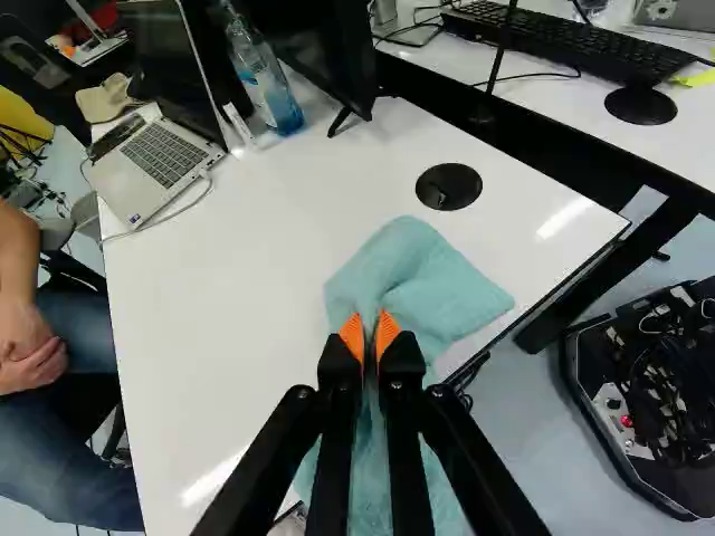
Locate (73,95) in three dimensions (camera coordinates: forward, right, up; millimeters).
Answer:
(1036, -1216, 755)

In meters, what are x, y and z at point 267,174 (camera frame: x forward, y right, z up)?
(0.467, -0.177, 0.183)

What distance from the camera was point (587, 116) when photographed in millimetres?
374

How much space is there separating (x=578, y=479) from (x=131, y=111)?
1.661 m

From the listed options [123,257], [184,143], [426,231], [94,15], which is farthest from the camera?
[94,15]

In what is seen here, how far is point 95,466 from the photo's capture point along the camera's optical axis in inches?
23.72

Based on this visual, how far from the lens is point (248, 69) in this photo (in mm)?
422

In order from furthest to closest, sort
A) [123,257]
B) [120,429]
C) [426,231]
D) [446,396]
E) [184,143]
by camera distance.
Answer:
[120,429], [184,143], [123,257], [426,231], [446,396]

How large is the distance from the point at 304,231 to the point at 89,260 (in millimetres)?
2160

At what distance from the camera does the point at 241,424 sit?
27.3cm

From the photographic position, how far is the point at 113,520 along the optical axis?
586 mm

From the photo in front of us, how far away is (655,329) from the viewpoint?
2.458ft

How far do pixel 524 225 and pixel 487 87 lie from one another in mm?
261

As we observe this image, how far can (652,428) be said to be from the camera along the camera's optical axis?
0.662m

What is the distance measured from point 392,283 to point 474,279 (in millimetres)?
113

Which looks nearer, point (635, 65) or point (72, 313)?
point (635, 65)

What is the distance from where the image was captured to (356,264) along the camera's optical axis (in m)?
0.225

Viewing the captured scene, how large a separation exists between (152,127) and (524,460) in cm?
136.7

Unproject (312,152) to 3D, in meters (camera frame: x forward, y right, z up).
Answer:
(0.472, -0.100, 0.224)

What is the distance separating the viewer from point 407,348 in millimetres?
148

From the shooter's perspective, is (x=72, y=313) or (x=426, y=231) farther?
(x=72, y=313)

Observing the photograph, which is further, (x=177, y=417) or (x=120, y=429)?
(x=120, y=429)

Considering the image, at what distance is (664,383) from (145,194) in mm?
1282
